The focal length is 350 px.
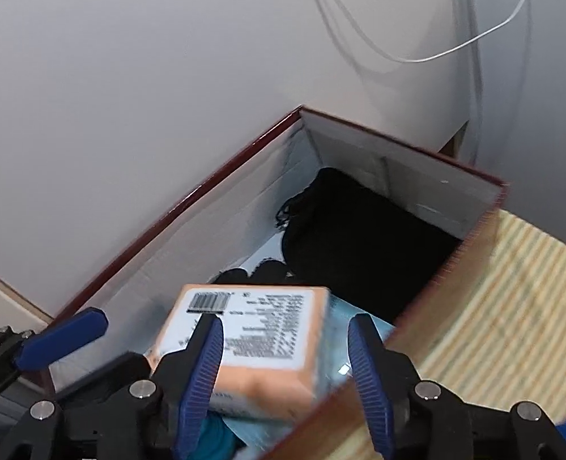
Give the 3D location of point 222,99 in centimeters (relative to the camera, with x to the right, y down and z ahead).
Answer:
(-4.5, -9.8, 24.9)

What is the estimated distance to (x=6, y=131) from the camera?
0.159 meters

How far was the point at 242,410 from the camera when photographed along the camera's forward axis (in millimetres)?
187

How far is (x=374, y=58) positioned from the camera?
32.3cm

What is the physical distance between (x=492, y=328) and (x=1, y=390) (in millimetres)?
316

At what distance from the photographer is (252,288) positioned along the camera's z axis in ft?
0.766

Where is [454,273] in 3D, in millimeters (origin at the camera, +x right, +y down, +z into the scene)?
(88, 23, 165)

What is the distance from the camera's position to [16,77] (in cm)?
14.8

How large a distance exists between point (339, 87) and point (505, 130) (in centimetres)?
35.5

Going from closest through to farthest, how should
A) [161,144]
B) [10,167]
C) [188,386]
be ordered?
[188,386], [10,167], [161,144]

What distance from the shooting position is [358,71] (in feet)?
1.046

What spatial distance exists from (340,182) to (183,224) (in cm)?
14.0

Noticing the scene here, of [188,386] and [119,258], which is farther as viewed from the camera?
[119,258]

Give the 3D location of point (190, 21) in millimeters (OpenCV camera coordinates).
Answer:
(-63, -141, 202)

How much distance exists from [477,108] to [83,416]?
0.622 meters

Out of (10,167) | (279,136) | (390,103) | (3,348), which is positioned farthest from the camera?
(390,103)

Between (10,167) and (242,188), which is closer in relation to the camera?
(10,167)

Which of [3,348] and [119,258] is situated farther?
[119,258]

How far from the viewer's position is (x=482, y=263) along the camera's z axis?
207mm

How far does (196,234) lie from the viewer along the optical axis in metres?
0.283

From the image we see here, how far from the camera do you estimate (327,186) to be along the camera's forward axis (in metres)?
0.309

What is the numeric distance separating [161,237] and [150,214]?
1.9 cm

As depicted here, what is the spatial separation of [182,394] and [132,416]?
14mm
